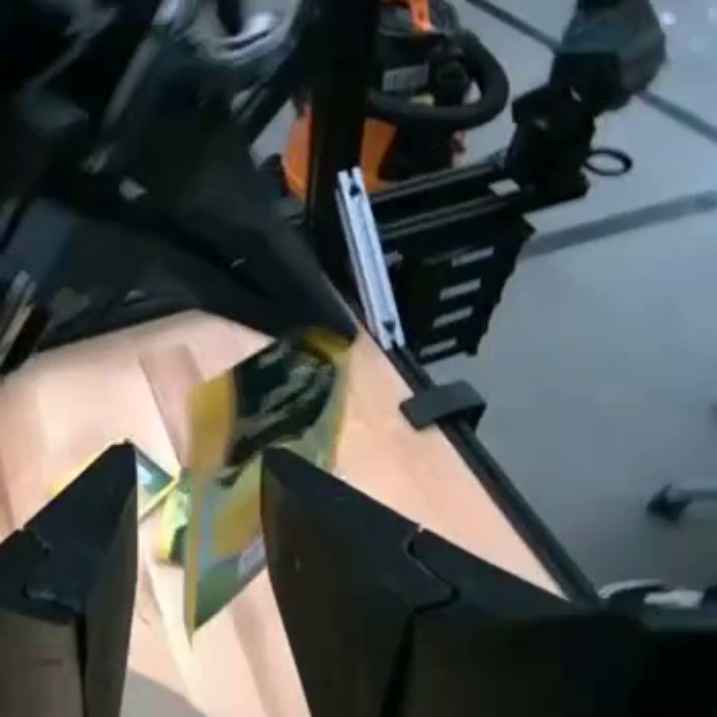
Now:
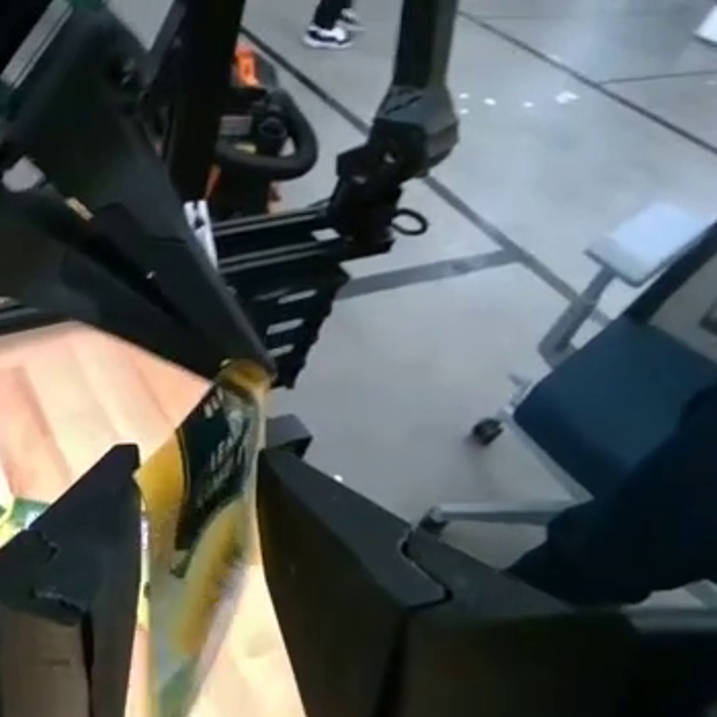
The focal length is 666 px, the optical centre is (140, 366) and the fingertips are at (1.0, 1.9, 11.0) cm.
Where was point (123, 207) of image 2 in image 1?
[207, 211]
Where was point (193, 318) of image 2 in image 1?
[278, 302]
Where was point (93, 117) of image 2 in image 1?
[177, 139]
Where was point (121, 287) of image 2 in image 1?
[219, 276]
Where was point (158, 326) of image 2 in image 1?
[248, 311]
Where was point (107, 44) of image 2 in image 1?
[183, 79]
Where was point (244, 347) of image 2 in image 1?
[328, 318]
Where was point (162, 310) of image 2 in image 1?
[253, 292]
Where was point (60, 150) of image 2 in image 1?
[151, 175]
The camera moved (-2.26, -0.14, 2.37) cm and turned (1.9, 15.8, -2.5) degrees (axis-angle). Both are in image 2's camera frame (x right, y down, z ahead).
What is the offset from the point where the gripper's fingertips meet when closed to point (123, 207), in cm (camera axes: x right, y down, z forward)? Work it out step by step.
Same point in image 1: (207, 211)
Lens distortion: small
Without the rotation = (207, 211) rotated by (-1.9, -15.8, 2.5) degrees = (28, 232)
Disparity in x = 28 - 123 = -95 px
Pixels from centre = 28 - 140 = -112 px
Depth = (focal length · move right - pixels from centre · move ahead) / disparity = (666 · (-2.26) - (-112) · 2.37) / (-95) = (-1505.16 - (-265.44)) / (-95) = -1239.72 / (-95) = 13.0 cm
Right of the camera = (x - centre x) · depth / focal length = (123 - 140) · 13.0 / 666 = -0.3 cm
Down from the camera = (y - centre y) · depth / focal length = (207 - 366) · 13.0 / 666 = -3.1 cm
Offset = (right, down, depth) - fingertips = (-0.3, -3.1, 13.0) - (1.0, 1.9, 11.0) = (-1.3, -5.0, 2.0) cm
Between the fingers? no
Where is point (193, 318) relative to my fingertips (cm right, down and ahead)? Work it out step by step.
Same point in image 1: (278, 302)
Lens distortion: small
Without the rotation = (278, 302) rotated by (-1.9, -15.8, 2.5) degrees = (94, 327)
Disparity in x = 94 - 193 = -99 px
Pixels from centre = 94 - 140 = -46 px
Depth = (focal length · move right - pixels from centre · move ahead) / disparity = (666 · (-2.26) - (-46) · 2.37) / (-99) = (-1505.16 - (-109.02)) / (-99) = -1396.14 / (-99) = 14.1 cm
Right of the camera = (x - centre x) · depth / focal length = (193 - 140) · 14.1 / 666 = 1.1 cm
Down from the camera = (y - centre y) · depth / focal length = (318 - 366) · 14.1 / 666 = -1.0 cm
Offset = (right, down, depth) - fingertips = (1.1, -1.0, 14.1) - (1.0, 1.9, 11.0) = (0.1, -2.9, 3.1) cm
Between the fingers? no
